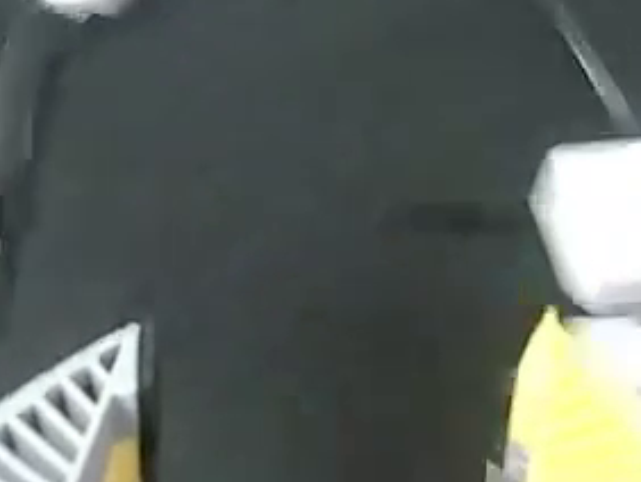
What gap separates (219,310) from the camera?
0.246m

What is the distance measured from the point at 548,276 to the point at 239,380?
78mm

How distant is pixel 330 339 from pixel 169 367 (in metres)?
0.038

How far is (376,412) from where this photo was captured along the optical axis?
23.9 centimetres

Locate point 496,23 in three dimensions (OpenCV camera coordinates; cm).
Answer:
(4.8, -5.9, 28.6)

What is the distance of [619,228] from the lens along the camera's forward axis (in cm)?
23.2

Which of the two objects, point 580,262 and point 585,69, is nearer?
point 580,262

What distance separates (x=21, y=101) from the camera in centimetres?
26.5

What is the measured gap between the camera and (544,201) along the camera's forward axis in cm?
26.3

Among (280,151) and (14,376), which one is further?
(280,151)

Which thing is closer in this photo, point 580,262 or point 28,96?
point 580,262

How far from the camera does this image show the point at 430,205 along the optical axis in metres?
0.262

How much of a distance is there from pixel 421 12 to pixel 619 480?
20.2 cm

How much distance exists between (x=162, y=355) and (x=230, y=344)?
16 mm

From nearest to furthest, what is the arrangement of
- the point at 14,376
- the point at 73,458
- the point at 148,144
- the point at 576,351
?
1. the point at 73,458
2. the point at 576,351
3. the point at 14,376
4. the point at 148,144

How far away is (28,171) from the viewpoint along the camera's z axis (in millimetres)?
257

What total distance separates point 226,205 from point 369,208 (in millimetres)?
36

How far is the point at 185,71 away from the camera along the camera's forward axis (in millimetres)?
273

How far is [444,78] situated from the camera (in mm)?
278

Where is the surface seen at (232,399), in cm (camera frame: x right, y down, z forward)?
(-2.0, 3.6, 23.8)

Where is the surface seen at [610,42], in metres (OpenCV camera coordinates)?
(0.077, -0.054, 0.286)

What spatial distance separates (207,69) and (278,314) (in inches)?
2.83

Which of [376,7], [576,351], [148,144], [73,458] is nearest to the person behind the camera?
[73,458]
